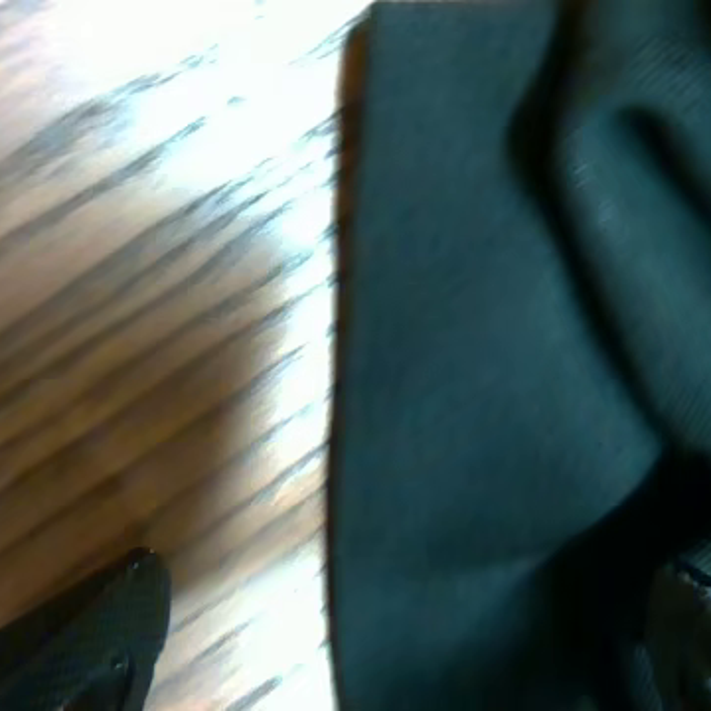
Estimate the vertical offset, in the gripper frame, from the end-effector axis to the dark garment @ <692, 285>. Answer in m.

0.037 m up

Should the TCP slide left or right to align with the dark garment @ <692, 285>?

right

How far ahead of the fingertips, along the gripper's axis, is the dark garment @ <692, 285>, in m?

0.029 m

